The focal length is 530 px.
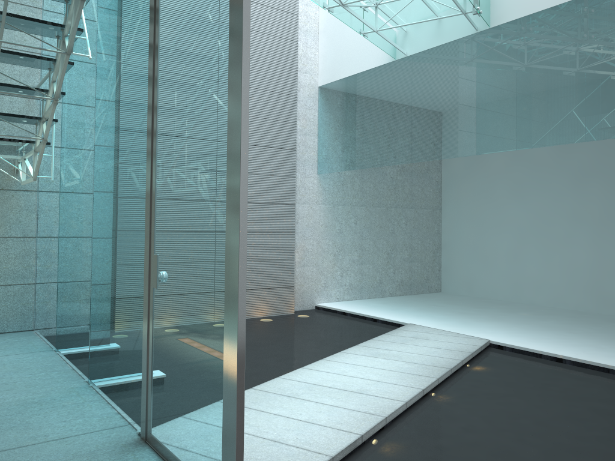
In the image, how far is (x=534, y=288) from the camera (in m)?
6.61

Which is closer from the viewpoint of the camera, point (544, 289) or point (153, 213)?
point (153, 213)

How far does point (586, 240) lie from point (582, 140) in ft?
8.73

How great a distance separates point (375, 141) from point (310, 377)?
3046mm

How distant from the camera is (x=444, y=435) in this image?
254 centimetres

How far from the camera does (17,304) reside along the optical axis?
455 cm

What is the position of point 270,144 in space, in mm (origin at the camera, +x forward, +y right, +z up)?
(5880, -408, 748)

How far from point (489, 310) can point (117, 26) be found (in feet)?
16.3

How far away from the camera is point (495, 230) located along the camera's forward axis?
7.07 metres

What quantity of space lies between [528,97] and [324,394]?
286 centimetres

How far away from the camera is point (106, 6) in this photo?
118 inches

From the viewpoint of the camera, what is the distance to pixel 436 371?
345 cm

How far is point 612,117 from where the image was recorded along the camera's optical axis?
3719 mm

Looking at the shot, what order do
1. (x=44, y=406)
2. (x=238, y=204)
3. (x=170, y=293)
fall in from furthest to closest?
(x=44, y=406)
(x=170, y=293)
(x=238, y=204)

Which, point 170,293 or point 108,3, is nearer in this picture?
point 170,293

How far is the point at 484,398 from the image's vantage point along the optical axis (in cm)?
311

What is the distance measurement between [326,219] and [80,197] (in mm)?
3592

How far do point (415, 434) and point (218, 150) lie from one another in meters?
1.69

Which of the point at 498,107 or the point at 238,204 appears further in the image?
the point at 498,107

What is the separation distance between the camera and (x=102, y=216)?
2954mm

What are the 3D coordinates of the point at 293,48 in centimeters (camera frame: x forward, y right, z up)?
(609, -15, 187)

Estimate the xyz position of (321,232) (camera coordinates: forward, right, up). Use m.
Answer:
(6.50, 0.17, -0.25)

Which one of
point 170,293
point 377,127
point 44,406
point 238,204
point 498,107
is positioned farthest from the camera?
point 377,127
